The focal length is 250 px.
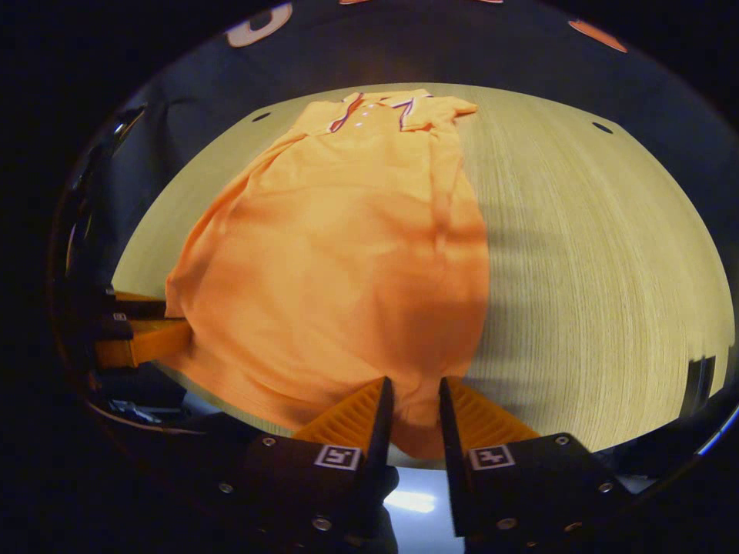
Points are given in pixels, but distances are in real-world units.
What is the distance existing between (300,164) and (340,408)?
0.872ft

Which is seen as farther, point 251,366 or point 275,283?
point 275,283

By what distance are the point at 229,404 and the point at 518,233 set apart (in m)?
0.266

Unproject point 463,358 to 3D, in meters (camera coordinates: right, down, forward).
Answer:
(0.053, 0.053, 0.127)

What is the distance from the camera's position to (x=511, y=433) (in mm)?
68

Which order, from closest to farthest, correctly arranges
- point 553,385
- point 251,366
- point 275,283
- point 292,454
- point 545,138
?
point 292,454
point 553,385
point 251,366
point 275,283
point 545,138

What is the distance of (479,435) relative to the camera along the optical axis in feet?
0.237

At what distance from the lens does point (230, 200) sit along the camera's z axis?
0.238 metres

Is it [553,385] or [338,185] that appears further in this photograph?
[338,185]

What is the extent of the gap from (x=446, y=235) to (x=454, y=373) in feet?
0.340

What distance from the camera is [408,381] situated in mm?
126

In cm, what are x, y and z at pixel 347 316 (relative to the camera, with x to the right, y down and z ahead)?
(-1.4, 2.7, 14.6)

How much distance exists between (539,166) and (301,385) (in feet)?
1.016

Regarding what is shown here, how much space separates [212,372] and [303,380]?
0.084 m

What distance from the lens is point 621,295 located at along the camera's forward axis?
0.113 metres

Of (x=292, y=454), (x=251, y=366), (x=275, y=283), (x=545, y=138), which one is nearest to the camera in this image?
(x=292, y=454)

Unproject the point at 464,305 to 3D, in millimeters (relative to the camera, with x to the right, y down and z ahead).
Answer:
(57, 19, 140)

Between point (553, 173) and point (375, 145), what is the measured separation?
0.658ft

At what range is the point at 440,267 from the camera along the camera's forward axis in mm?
153

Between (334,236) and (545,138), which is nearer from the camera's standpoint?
(334,236)

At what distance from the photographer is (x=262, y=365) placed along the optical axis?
0.142 metres

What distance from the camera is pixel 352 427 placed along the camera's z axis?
8.9 cm

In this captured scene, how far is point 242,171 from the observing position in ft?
0.949
